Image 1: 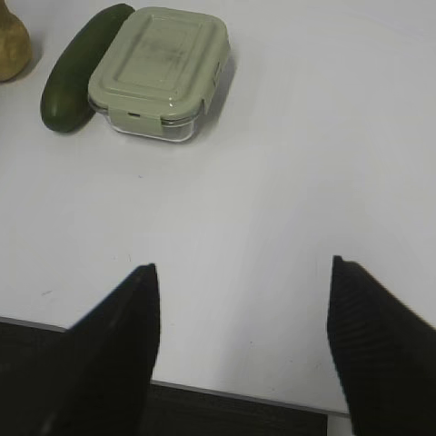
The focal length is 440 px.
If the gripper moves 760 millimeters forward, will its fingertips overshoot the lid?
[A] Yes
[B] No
[A] Yes
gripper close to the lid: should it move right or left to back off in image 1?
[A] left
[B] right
[B] right
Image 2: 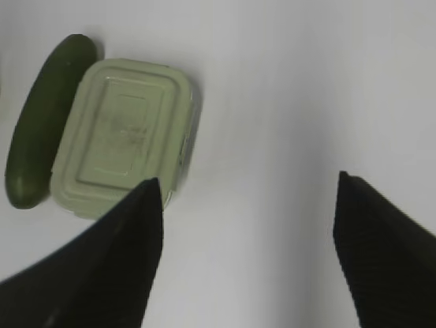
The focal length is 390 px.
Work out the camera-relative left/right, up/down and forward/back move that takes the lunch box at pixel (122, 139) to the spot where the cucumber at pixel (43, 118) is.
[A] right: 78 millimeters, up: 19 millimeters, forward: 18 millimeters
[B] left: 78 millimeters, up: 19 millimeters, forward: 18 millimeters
[B] left: 78 millimeters, up: 19 millimeters, forward: 18 millimeters
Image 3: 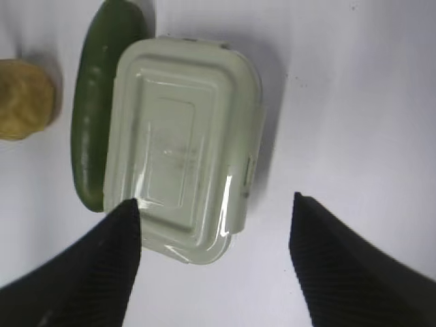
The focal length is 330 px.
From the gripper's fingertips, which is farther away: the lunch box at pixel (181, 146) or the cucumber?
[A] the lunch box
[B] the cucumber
[B] the cucumber
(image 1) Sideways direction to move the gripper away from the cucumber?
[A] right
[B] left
[A] right
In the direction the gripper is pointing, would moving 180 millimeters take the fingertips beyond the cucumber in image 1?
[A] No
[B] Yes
[A] No
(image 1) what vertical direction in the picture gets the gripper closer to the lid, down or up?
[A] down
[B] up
[B] up
